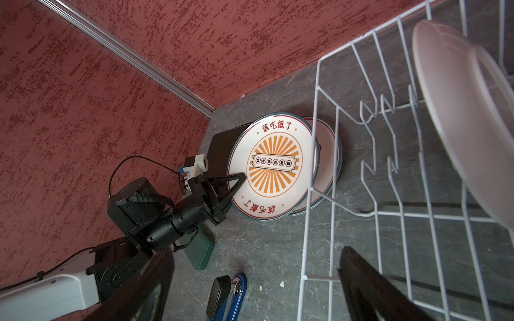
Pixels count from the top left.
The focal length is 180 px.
[request] Give the along-axis distance from the fingertip plane to the round white plate seen at (x=270, y=154). I need it in centimetres. Roughly is fine.
[reply] About 28 cm.
[request] Which way should I jog the tool to line it up with the round white plate seen at (x=270, y=154), left or right?
[reply] My answer: right.
